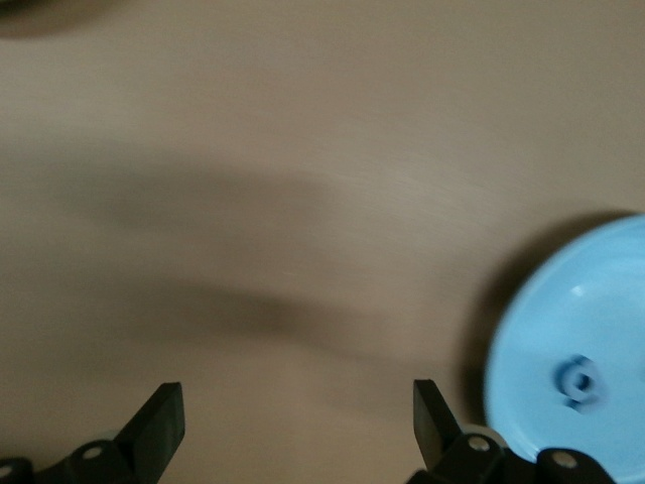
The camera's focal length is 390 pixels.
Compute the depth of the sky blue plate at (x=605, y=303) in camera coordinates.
24.1 centimetres

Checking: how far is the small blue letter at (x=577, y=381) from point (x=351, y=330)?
14.9 centimetres

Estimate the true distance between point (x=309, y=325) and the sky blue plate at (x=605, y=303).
18.5 centimetres

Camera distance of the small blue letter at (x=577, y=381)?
24.5 centimetres

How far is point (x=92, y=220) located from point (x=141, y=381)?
10.1 centimetres

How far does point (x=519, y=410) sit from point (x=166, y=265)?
23.4 centimetres

